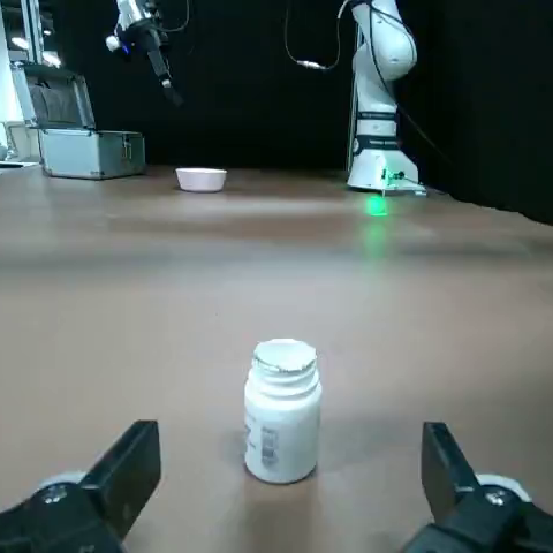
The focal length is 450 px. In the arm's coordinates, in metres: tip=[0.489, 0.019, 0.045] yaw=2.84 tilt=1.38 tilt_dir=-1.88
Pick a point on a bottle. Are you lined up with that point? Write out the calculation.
Bottle: pixel (283, 391)
Where the gripper would land if it went straight down: (292, 527)
Error right in the picture ~ -0.006 m
Error up in the picture ~ 0.023 m
Picture right, in the arm's axes = (cos(yaw), sin(yaw)) = (cos(2.84), sin(2.84)) = (-0.955, 0.297)
Picture up, in the arm's axes = (-sin(yaw), cos(yaw)) = (-0.297, -0.955)
Move = error right * picture right + error up * picture up = -0.006 * (-0.955, 0.297) + 0.023 * (-0.297, -0.955) = (-0.001, -0.024) m
Target = tip + move = (0.489, 0.019) + (-0.001, -0.024) = (0.488, -0.005) m
Length of the move = sqrt((-0.001)**2 + (-0.024)**2) = 0.024 m
Lined up (within 0.02 m)? 0.024 >= 0.02, so no
